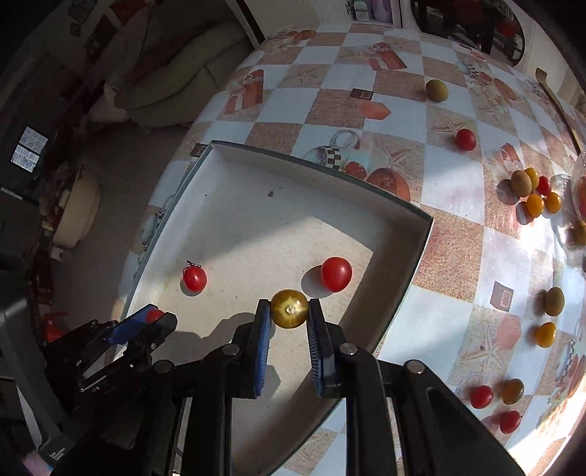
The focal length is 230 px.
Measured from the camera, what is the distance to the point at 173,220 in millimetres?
208

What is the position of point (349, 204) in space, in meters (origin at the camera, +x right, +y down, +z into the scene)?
(0.050, -0.036, 0.174)

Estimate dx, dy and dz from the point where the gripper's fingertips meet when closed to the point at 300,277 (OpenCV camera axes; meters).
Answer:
(0.009, -0.015, 0.045)

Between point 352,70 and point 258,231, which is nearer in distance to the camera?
point 258,231

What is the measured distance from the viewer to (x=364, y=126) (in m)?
0.19

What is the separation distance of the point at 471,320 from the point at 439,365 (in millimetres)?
42

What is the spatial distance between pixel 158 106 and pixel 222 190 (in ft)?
3.92

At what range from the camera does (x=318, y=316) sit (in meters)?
0.10

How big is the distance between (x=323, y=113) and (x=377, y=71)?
0.370ft

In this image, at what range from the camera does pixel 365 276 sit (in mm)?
159

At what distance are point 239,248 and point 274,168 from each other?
7.8 centimetres

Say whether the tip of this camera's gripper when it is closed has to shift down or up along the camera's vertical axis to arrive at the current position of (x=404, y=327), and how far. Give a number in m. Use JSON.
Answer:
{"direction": "down", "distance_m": 0.021}

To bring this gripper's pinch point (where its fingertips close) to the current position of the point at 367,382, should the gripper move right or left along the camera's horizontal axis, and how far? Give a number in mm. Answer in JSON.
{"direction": "right", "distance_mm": 24}

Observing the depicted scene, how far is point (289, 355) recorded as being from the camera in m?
0.16

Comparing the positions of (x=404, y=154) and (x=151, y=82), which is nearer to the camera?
(x=404, y=154)

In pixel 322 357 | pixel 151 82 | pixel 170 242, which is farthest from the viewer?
pixel 151 82

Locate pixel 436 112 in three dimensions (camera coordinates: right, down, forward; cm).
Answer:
(16.1, -14.9, 16.9)

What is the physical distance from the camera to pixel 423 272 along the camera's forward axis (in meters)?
0.15

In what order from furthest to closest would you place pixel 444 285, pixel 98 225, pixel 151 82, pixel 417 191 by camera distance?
pixel 98 225, pixel 151 82, pixel 417 191, pixel 444 285

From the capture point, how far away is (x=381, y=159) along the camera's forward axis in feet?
0.59

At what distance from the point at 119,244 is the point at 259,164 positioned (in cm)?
148.5

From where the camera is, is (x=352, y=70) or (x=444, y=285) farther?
(x=352, y=70)

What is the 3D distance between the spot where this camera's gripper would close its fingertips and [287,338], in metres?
0.05

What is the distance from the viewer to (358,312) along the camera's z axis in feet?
0.51

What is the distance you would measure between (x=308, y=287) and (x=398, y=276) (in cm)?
6.9

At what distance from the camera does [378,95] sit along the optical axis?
196mm

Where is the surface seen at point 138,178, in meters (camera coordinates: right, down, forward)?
(-1.058, -0.511, 1.284)
